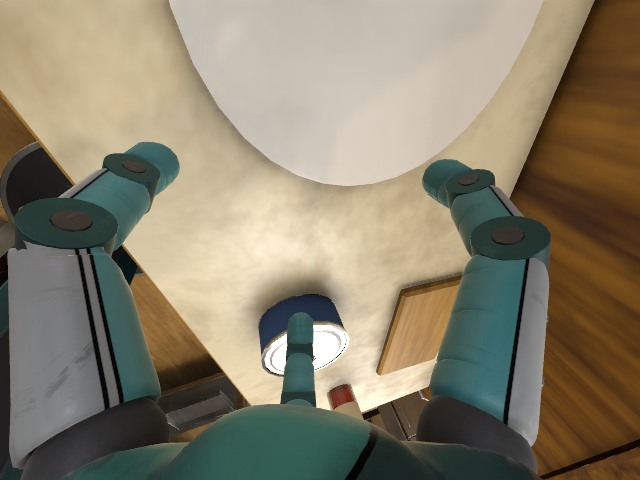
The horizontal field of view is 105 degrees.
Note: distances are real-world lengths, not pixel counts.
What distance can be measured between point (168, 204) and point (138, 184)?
13.6 cm

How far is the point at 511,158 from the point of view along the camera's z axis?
28.1 cm

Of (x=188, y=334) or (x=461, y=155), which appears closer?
(x=461, y=155)

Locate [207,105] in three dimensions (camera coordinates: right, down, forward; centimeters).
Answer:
(-7.9, -9.4, 17.3)

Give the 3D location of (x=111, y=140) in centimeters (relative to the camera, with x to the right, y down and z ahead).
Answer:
(-14.3, -6.8, 17.0)

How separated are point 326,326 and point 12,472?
0.59 m

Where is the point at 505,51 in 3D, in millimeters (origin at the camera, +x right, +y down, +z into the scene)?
(145, -147, 193)

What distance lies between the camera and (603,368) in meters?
0.27

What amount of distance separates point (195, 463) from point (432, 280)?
408mm

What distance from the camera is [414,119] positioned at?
0.21 m

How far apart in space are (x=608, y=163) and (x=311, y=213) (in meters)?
0.28

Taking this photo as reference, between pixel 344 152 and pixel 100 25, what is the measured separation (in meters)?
0.17

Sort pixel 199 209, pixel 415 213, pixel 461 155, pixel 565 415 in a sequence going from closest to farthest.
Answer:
pixel 199 209 < pixel 461 155 < pixel 415 213 < pixel 565 415

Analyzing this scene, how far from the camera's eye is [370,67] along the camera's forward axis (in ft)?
0.58

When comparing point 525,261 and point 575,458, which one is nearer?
point 525,261

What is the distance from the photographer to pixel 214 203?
21.6 centimetres

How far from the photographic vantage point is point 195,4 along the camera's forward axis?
13.3cm

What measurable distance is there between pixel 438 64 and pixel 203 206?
0.722 feet

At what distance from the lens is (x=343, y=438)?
0.085 ft

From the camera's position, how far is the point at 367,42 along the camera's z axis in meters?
0.17

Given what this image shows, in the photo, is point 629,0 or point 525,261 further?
point 629,0

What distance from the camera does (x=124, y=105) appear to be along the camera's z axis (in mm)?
161

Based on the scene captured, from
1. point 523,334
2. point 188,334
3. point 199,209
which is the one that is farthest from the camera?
point 188,334
